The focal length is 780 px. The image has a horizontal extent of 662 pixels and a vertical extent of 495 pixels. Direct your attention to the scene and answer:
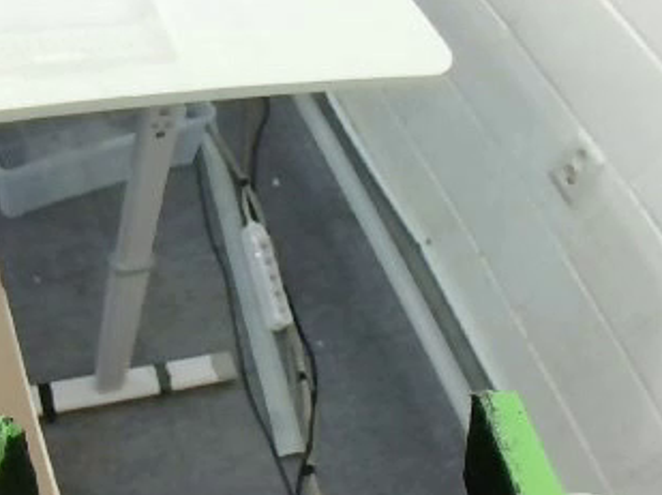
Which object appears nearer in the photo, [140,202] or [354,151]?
[140,202]

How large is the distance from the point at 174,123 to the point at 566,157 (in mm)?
761

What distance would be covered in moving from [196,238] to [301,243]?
24.2 centimetres

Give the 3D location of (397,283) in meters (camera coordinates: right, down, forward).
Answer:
(0.152, 0.083, 1.790)

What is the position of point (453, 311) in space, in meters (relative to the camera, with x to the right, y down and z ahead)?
(0.270, 0.141, 1.718)

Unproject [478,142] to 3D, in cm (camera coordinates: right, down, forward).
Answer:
(30.0, -21.1, 156.4)

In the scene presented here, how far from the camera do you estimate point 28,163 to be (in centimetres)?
156.2

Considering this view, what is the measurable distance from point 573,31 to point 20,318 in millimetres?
1172

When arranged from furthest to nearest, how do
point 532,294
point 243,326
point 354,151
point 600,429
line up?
point 354,151 → point 243,326 → point 532,294 → point 600,429

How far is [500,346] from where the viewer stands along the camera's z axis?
1.604 metres

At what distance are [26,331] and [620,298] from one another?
1.112 m

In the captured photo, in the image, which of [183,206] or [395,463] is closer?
[395,463]

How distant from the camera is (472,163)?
5.220 feet

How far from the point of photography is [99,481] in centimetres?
132.8

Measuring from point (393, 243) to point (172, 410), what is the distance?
663 mm

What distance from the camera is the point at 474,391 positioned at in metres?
1.635

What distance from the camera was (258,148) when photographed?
194.5 centimetres

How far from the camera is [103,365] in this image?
1.315 meters

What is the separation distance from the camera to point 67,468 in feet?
4.339

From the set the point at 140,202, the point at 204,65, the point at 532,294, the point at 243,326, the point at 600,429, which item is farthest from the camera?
the point at 243,326

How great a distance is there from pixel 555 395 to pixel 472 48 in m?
0.701

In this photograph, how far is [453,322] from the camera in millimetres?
1717

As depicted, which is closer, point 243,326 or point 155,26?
point 155,26
